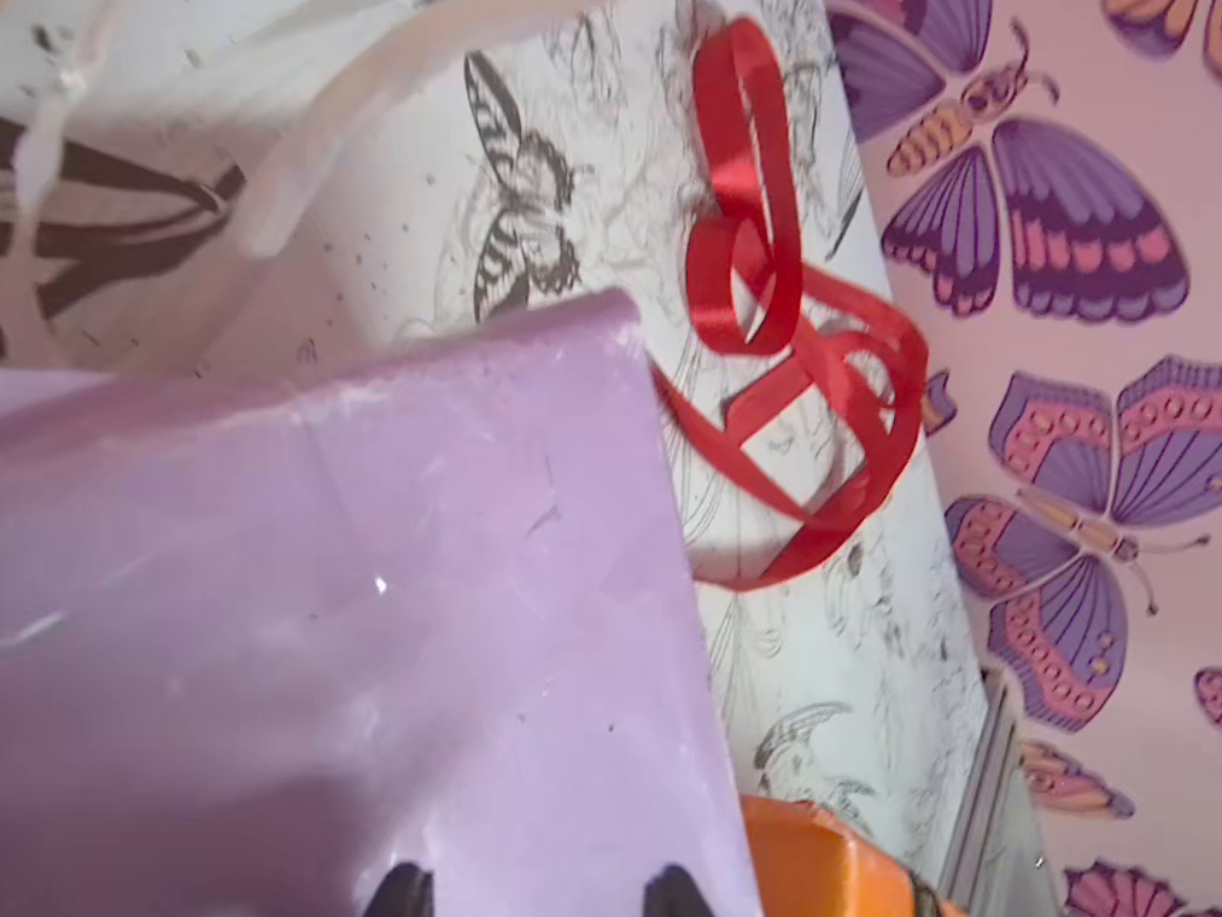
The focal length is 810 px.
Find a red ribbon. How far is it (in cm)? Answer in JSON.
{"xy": [748, 190], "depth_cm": 35.6}
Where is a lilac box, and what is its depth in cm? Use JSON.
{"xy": [162, 653], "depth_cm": 8.4}
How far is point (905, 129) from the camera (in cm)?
54.8
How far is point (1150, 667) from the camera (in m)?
0.564
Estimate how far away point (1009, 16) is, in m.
0.495
